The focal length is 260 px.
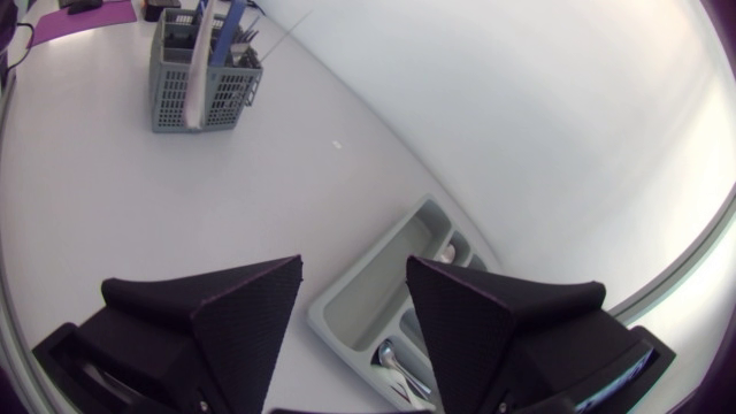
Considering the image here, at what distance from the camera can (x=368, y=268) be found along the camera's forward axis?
0.379 m

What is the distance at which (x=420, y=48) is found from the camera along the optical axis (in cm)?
63.1

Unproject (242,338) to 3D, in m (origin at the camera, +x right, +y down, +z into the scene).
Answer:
(-0.032, 0.040, 0.059)

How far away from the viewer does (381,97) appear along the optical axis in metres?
0.739

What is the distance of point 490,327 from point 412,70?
73.1cm

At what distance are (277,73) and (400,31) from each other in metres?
0.364

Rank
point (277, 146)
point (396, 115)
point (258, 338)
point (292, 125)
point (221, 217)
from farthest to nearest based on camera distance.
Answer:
point (396, 115) → point (292, 125) → point (277, 146) → point (221, 217) → point (258, 338)

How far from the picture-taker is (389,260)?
414 millimetres

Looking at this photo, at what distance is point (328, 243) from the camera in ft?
1.204

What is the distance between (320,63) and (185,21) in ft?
1.632

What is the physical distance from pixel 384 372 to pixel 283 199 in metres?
0.273

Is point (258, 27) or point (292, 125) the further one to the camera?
point (258, 27)

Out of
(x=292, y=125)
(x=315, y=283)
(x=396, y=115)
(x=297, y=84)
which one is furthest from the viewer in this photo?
(x=396, y=115)

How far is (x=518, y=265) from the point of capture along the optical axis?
0.688 meters

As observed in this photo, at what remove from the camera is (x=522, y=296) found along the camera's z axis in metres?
0.051

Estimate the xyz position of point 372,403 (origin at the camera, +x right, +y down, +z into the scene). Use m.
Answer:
(0.018, 0.256, 0.244)

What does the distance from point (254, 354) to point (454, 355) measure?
0.208 ft

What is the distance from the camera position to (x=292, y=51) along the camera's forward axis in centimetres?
71.8

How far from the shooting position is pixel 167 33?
28.0cm

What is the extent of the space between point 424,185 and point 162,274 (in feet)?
1.956

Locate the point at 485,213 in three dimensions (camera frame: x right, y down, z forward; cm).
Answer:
(37.4, 5.7, 69.8)

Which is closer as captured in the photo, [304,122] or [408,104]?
[304,122]

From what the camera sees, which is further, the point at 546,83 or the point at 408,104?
the point at 408,104
